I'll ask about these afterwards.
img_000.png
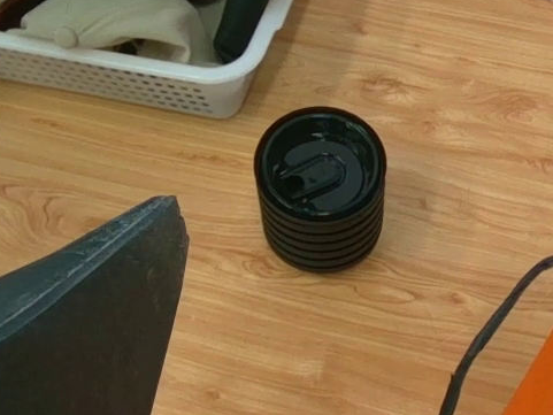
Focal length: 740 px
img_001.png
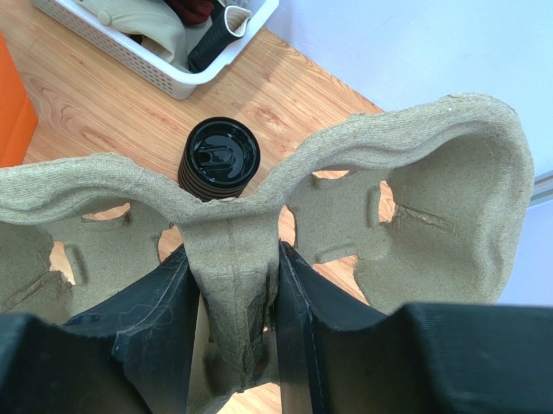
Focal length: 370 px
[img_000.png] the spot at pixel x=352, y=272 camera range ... 56.4 cm
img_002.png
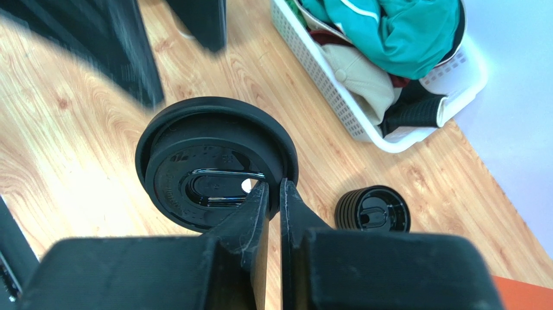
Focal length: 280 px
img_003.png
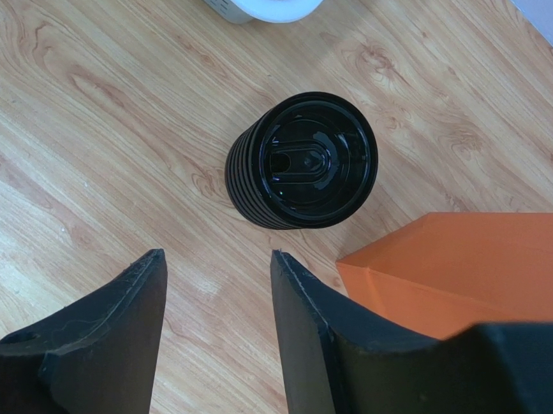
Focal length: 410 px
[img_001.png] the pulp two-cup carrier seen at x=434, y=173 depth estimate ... 15.8 cm
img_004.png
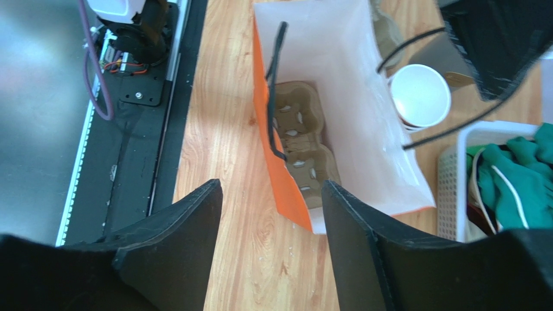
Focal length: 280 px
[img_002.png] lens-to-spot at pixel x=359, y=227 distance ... 38.0 cm
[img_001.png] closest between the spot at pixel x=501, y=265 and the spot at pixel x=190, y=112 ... the spot at pixel x=501, y=265
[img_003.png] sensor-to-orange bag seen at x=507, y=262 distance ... 25.3 cm
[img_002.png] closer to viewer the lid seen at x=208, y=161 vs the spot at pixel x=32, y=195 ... the lid seen at x=208, y=161
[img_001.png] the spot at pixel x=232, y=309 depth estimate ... 12.2 cm
